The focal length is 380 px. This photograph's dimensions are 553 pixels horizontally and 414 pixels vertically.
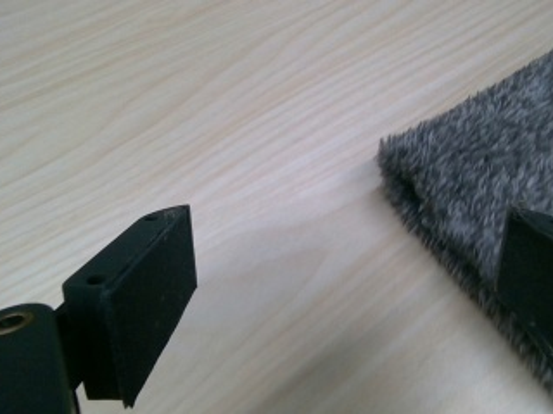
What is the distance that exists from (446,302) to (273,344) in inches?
2.88

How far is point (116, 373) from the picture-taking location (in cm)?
6.9

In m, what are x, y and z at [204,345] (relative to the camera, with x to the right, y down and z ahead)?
(-0.028, 0.056, 0.153)

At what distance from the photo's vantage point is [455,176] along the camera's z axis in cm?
15.0

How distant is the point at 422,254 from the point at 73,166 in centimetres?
17.5

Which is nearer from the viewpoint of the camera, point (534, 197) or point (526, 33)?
point (534, 197)

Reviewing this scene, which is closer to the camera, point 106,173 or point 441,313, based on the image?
point 441,313

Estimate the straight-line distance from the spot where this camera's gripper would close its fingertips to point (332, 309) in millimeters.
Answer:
54

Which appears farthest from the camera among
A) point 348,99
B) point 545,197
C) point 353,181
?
point 348,99

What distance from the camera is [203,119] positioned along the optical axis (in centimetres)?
20.4

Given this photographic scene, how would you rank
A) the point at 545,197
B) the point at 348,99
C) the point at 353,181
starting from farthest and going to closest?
the point at 348,99 > the point at 353,181 > the point at 545,197

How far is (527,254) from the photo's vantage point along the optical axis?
7.8 centimetres

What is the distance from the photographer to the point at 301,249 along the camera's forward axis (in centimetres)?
16.7

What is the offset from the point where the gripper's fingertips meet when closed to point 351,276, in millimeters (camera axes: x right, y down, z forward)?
(12, 22, 47)

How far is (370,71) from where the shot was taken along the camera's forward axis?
0.688 ft

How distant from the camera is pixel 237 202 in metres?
0.180

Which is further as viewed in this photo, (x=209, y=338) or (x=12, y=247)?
(x=12, y=247)

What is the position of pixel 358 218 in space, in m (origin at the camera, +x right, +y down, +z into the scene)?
(0.038, 0.005, 0.170)

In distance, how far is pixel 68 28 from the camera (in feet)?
0.813

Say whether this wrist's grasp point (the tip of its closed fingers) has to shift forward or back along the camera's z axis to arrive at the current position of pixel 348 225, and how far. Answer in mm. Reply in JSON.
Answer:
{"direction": "forward", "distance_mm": 57}

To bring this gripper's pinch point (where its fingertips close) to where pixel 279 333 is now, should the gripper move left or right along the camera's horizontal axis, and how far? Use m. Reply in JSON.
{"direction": "left", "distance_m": 0.019}

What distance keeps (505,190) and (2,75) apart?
0.276 meters

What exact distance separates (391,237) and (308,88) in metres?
0.097

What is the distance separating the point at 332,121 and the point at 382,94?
3.4cm

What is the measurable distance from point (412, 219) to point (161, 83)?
0.157 metres

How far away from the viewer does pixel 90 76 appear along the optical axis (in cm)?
22.7

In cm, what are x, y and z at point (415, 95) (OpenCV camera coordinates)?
(7.6, -6.1, 19.9)
